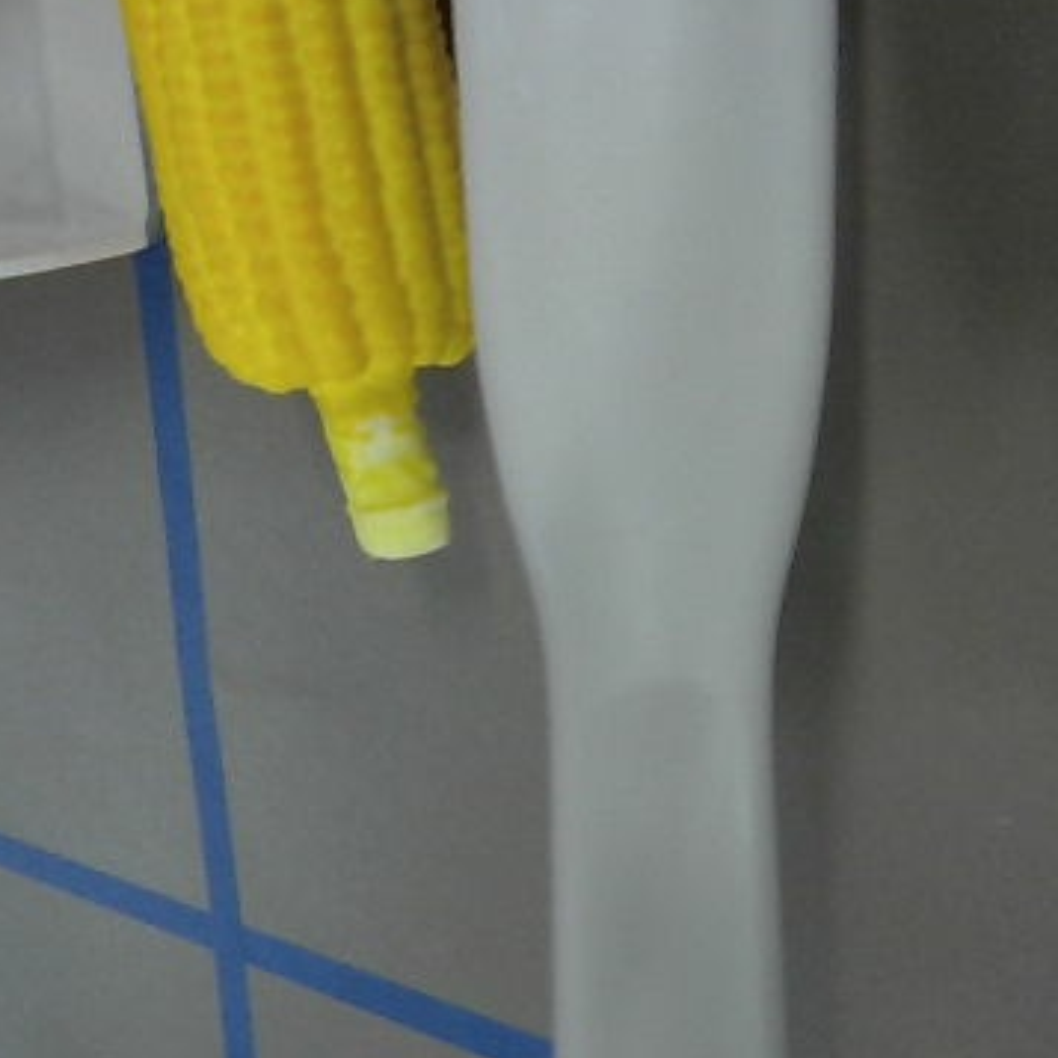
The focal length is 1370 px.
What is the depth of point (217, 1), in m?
0.20
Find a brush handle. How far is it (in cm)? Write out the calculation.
Pixel: (653, 422)
Endpoints: (496, 450), (813, 450)
Apparent span = 813 - 496 = 317 px
True span ≈ 2.8 cm
Distance from the camera = focal length · true span / apparent span = 1370 · 2.8 / 317 = 12.1 cm
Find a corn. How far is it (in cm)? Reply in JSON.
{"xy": [294, 69], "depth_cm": 19.8}
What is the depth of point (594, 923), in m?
0.12
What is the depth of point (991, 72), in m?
0.19
